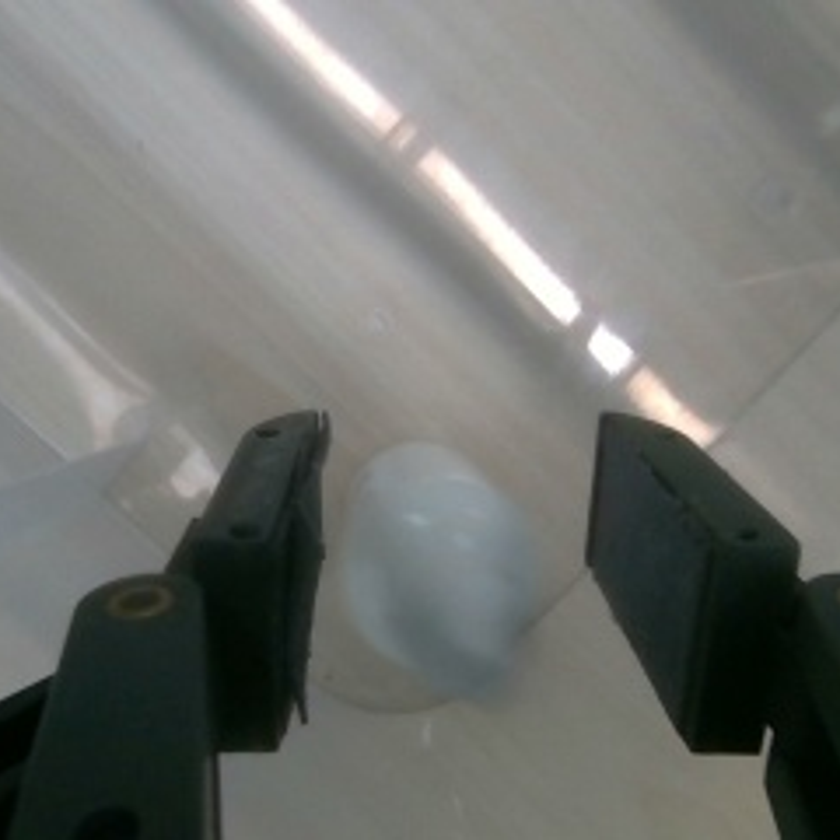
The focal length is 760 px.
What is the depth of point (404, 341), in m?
0.166
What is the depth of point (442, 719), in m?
0.177
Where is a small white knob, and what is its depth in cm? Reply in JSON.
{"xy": [428, 568], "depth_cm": 17.0}
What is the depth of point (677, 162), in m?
0.164
